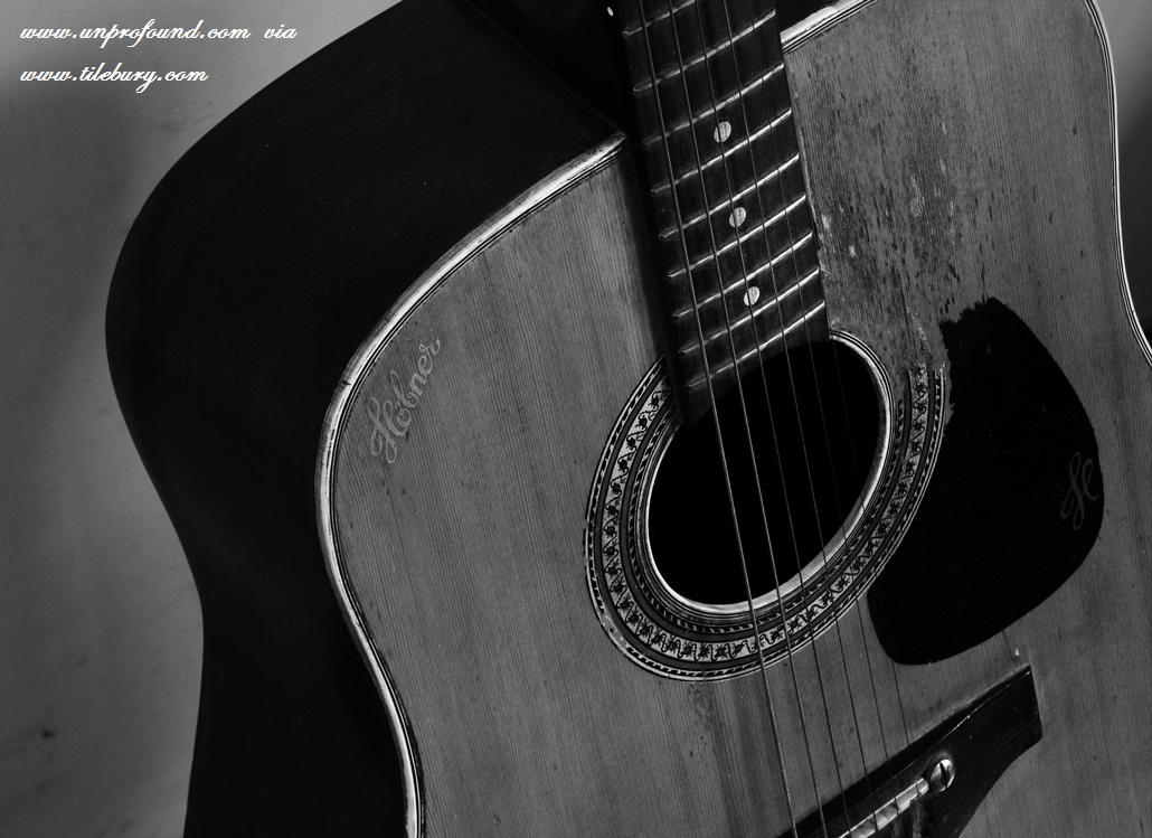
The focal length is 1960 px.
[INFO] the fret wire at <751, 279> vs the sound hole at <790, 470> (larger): the sound hole
